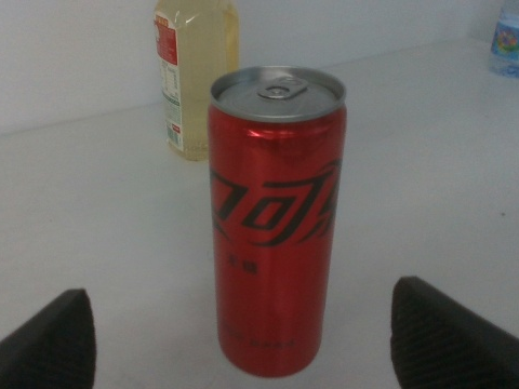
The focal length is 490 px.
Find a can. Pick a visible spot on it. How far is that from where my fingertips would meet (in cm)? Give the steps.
Where the fingertips would meet: pixel (244, 322), depth ~ 11.9 cm
Can: pixel (276, 111), depth ~ 17.5 cm
Ahead = object depth - fingertip depth = 17.5 - 11.9 = 5.6 cm
Right of the fingertips ~ 1.3 cm
Down from the fingertips ~ -6.1 cm
Distance = sqrt(ahead**2 + right**2 + down**2) = sqrt(5.6**2 + 1.3**2 + (-6.1)**2) = 8.4 cm
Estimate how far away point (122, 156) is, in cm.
48.0
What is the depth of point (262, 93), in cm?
18.9
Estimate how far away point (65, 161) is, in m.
0.47
